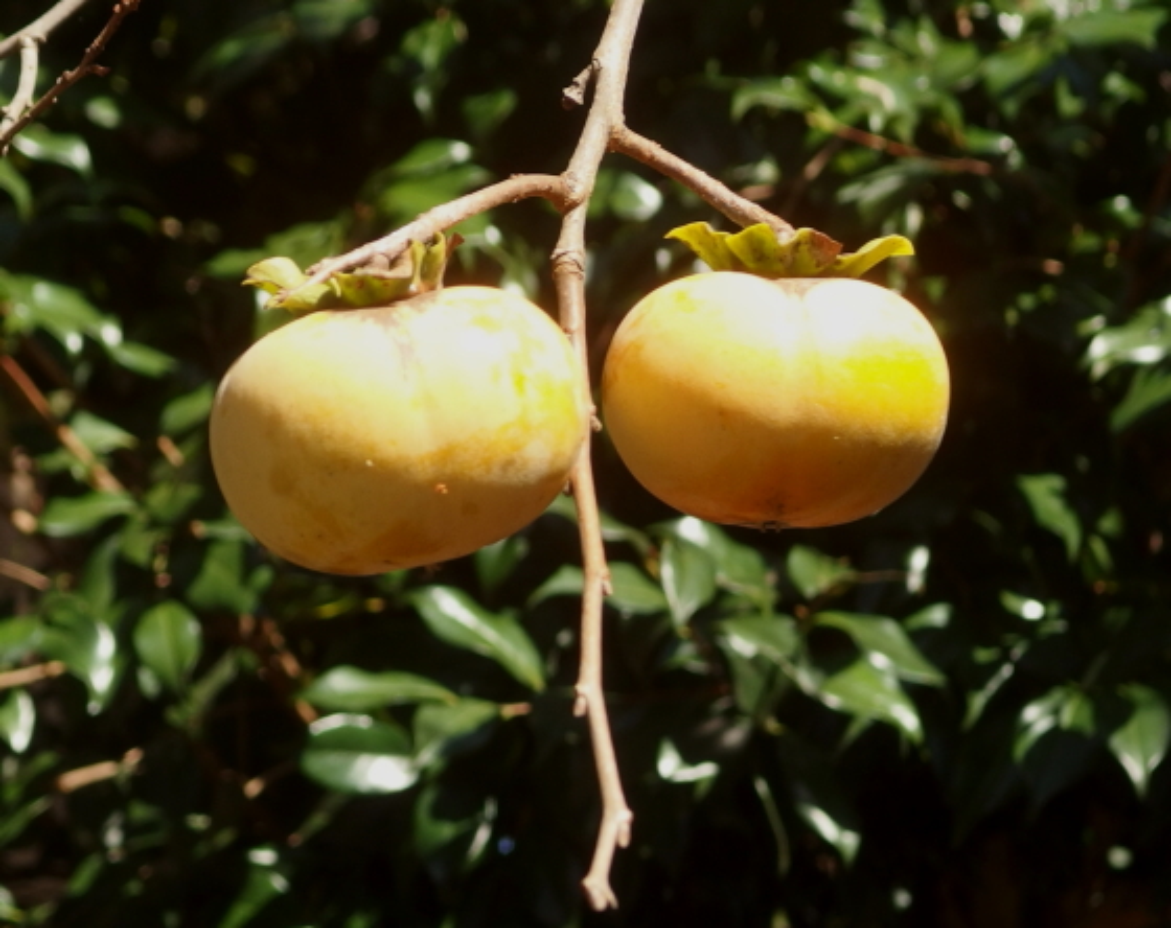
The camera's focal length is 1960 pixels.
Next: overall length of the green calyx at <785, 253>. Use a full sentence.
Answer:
Tip to tip, the green calyx at <785, 253> measures about 0.055 m.
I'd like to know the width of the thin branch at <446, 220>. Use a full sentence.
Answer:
The breadth of the thin branch at <446, 220> is about 0.005 m.
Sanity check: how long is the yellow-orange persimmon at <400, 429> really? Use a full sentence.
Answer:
The longest visible dimension of the yellow-orange persimmon at <400, 429> is 0.073 m.
